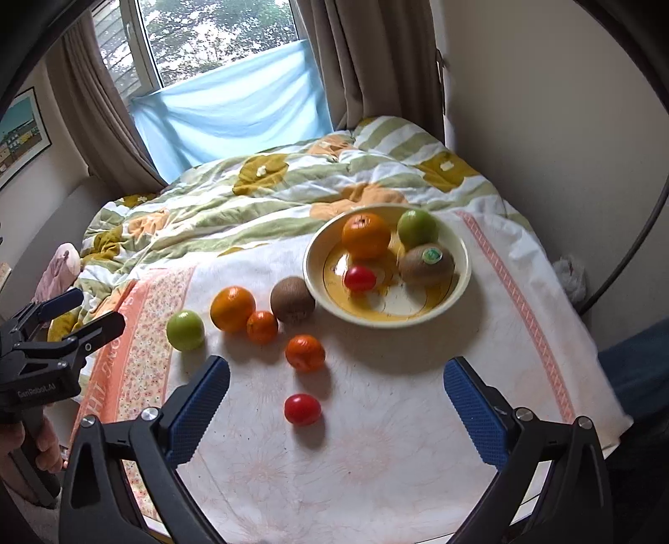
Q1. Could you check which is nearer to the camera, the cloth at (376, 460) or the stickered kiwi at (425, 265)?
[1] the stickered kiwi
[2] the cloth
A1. 2

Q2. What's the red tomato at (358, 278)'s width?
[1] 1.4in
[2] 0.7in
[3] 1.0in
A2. 1

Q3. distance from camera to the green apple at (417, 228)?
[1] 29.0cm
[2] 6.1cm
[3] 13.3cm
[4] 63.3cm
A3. 1

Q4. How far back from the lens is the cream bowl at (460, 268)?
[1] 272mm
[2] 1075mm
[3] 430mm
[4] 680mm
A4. 1

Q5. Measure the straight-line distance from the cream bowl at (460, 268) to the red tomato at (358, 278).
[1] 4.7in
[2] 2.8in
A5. 1

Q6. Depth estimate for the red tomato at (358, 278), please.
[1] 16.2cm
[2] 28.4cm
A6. 2

